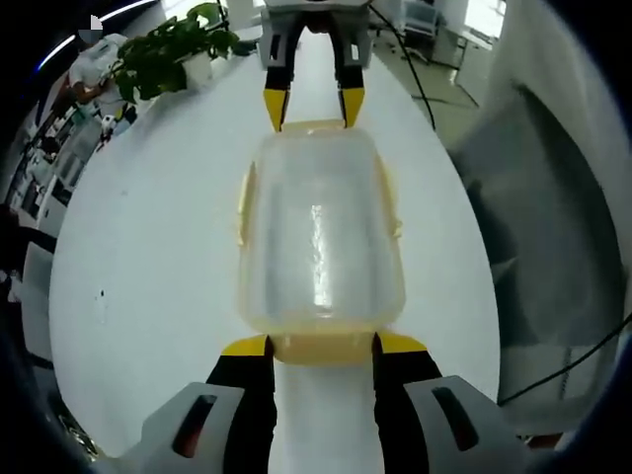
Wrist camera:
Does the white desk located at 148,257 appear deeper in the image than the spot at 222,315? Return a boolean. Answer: true
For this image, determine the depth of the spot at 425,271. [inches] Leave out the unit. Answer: 7.9
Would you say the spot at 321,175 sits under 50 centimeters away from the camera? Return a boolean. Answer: true
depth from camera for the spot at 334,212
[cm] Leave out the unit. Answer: 21.4
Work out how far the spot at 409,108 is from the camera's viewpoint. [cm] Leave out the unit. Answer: 30.8
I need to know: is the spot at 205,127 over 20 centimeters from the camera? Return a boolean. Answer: true
